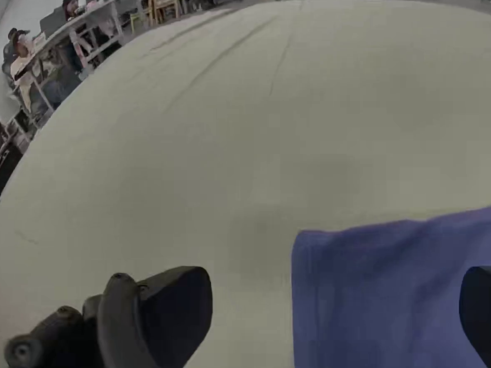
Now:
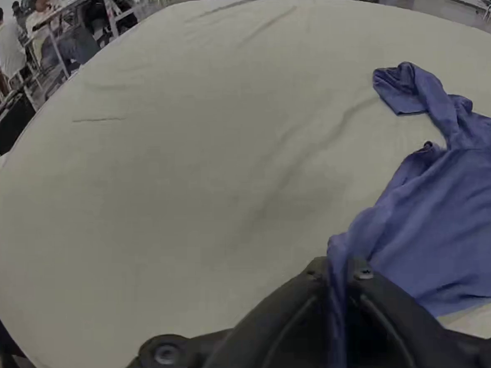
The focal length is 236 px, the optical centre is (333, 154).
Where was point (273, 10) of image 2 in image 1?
[243, 24]
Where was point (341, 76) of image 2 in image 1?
[339, 152]
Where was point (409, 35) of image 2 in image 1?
[439, 37]
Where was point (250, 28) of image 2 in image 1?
[201, 58]
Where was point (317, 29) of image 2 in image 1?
[299, 44]
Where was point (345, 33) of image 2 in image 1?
[343, 45]
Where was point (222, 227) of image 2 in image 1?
out of view
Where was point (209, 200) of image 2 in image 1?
out of view
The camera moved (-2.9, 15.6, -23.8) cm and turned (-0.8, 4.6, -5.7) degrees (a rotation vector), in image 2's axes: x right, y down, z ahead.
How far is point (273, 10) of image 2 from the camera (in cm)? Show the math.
Same point in image 1: (243, 24)
Lens distortion: too large to triangulate
Depth ≈ 77.9 cm
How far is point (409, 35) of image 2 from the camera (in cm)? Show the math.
Same point in image 1: (439, 37)
Lens distortion: too large to triangulate
Depth ≈ 72.6 cm
